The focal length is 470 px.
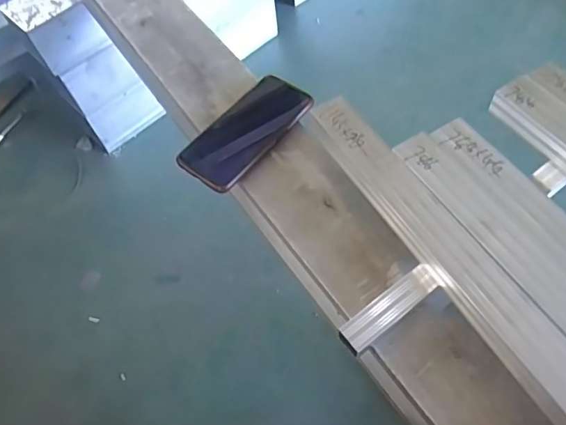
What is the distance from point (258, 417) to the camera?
77.3 cm

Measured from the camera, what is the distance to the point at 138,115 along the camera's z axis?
1029 mm

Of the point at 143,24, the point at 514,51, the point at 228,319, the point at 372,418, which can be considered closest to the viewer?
the point at 143,24

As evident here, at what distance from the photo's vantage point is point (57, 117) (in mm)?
1094

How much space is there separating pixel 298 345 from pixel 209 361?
0.507ft

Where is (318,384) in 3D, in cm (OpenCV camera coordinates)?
(6.0, 28.9, 79.1)

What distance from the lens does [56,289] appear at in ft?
2.971

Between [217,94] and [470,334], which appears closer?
[470,334]

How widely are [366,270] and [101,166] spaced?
770mm

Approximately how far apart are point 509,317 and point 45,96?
111.5cm

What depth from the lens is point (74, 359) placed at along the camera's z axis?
83.9 centimetres

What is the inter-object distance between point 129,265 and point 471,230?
2.306 feet

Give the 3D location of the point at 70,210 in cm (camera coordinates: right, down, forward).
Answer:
(-43.3, -0.5, 98.4)

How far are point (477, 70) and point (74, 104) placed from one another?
0.889m

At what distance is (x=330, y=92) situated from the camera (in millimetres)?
1052

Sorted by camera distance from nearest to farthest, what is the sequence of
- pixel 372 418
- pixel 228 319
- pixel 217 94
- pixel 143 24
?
pixel 217 94 < pixel 143 24 < pixel 372 418 < pixel 228 319

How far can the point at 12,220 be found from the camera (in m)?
0.956

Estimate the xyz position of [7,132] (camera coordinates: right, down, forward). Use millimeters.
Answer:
(-614, -180, 1082)

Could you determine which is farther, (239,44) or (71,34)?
(239,44)

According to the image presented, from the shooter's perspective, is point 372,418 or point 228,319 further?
point 228,319

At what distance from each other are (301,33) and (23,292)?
0.860 meters

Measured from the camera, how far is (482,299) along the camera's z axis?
14.40 inches

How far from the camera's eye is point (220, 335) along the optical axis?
0.840m
